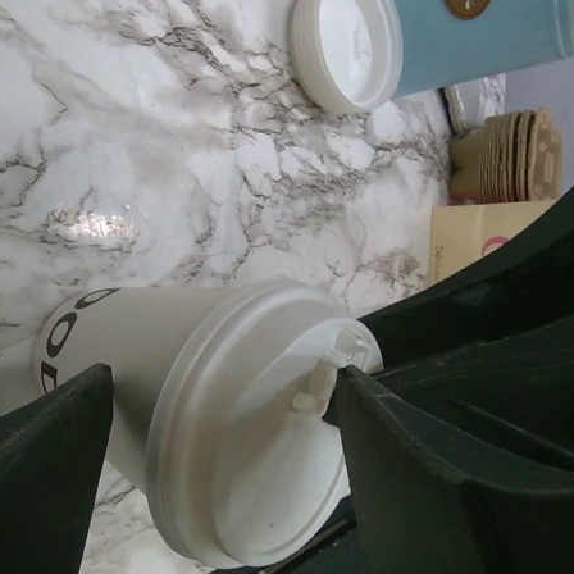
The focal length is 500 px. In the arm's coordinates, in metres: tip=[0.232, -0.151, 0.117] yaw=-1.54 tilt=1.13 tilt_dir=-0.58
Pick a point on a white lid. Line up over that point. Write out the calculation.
White lid: at (346, 41)
Spot straight below the gripper: (224, 376)
Gap right in the picture: about 0.206 m
Gap up in the picture: about 0.199 m
Picture right, in the arm's axes = (cos(yaw), sin(yaw)) = (cos(-1.54), sin(-1.54)) = (0.031, -1.000)
Picture up, in the arm's axes = (-sin(yaw), cos(yaw)) = (1.000, 0.031)
Move = gap right * picture right + gap up * picture up = 0.206 * (0.031, -1.000) + 0.199 * (1.000, 0.031) = (0.205, -0.200) m
Goal = tip + move = (0.232, -0.151) + (0.205, -0.200) = (0.437, -0.351) m
Distance to move = sqrt(0.205^2 + (-0.200)^2) = 0.286 m
Lined up to begin with (within 0.02 m)? 0.286 >= 0.02, so no
